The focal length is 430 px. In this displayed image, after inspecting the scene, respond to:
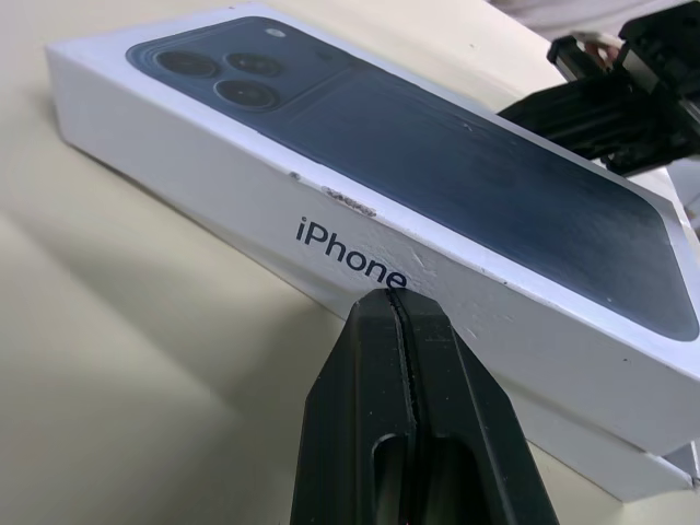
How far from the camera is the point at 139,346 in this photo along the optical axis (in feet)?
0.307

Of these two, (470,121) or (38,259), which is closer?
(38,259)

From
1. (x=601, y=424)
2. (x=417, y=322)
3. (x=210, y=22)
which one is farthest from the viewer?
(x=210, y=22)

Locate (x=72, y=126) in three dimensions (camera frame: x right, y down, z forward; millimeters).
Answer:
(-76, -38, 117)

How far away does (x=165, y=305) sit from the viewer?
102mm

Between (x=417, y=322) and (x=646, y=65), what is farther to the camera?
(x=646, y=65)

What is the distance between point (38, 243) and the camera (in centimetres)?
10.0

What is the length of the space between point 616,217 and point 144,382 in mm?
143

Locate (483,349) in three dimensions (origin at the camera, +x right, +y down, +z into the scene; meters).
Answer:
(0.032, 0.020, 0.101)

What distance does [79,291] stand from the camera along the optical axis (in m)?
0.096

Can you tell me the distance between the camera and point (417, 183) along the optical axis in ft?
0.349

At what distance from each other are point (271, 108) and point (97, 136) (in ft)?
0.157

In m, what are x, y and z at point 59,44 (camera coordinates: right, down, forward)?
(-0.072, -0.055, 0.105)

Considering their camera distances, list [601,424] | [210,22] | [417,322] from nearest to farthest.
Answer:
[417,322], [601,424], [210,22]

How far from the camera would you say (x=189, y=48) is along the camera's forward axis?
124 mm

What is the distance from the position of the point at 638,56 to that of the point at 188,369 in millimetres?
192

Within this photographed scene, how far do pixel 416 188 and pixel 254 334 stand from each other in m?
0.053

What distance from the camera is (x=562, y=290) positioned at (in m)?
0.092

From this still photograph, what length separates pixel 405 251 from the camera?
0.308 feet

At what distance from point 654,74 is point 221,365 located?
0.601 ft

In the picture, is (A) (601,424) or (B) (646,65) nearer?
(A) (601,424)

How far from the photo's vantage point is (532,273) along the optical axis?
9.3cm

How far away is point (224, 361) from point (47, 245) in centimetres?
5.0
